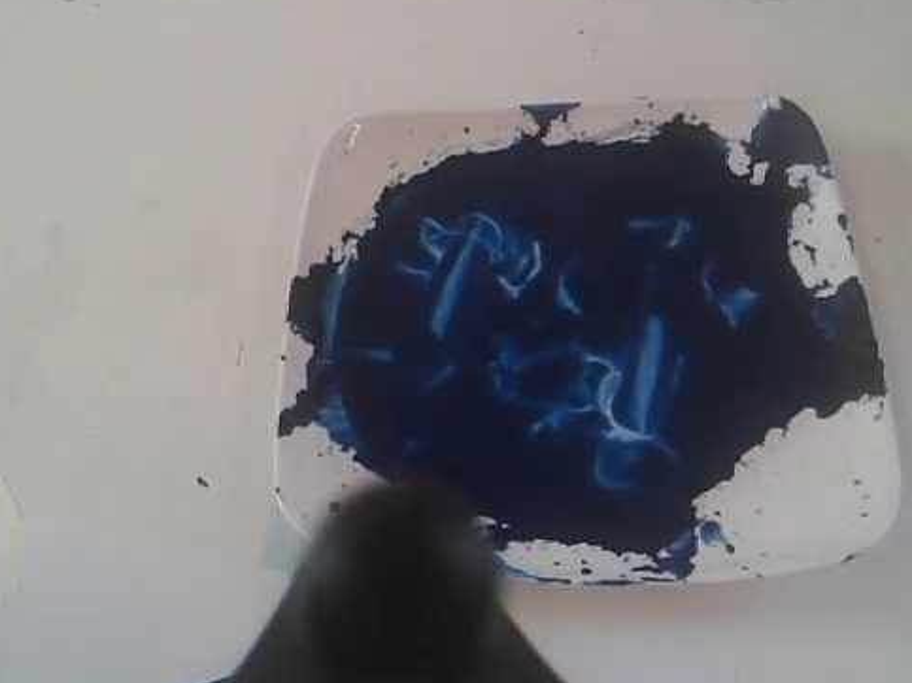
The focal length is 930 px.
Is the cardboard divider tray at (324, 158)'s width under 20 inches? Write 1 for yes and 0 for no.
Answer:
Not in this picture
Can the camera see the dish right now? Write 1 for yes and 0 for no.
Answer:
1
